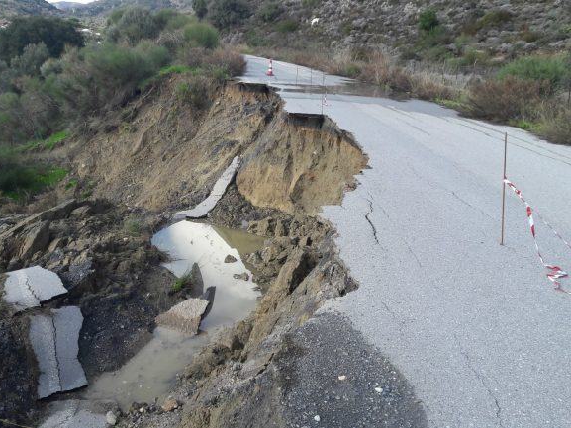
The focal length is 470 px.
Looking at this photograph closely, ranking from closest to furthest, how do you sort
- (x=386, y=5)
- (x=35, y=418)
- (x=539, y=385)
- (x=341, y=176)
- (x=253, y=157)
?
1. (x=539, y=385)
2. (x=35, y=418)
3. (x=341, y=176)
4. (x=253, y=157)
5. (x=386, y=5)

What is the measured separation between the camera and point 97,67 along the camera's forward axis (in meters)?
18.5

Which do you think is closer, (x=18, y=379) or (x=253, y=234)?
(x=18, y=379)

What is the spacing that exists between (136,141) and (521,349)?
51.1 feet

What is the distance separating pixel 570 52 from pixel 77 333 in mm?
22786

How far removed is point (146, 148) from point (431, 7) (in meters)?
25.3

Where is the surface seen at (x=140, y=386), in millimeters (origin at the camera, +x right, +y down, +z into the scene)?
(-1881, 2236, 6050)

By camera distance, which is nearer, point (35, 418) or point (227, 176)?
point (35, 418)

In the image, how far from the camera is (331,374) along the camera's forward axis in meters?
3.39

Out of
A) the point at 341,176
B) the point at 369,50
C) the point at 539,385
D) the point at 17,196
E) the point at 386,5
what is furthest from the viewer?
the point at 386,5

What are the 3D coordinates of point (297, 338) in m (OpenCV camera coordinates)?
(0.09, 1.01, 3.84)

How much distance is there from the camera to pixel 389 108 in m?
13.0

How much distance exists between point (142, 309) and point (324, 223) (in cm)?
344

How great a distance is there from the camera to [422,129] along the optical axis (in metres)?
10.8

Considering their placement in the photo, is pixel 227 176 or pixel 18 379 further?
pixel 227 176

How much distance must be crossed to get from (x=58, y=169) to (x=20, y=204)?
3.07m

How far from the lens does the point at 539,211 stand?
6.29 m

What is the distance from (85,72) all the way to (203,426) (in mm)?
18527

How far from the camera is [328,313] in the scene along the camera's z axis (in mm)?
4130

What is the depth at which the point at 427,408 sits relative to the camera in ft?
10.0

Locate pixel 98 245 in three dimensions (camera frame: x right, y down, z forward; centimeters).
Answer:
(-358, 61, 894)

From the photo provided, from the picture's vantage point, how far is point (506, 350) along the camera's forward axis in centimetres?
356

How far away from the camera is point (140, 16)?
100 feet
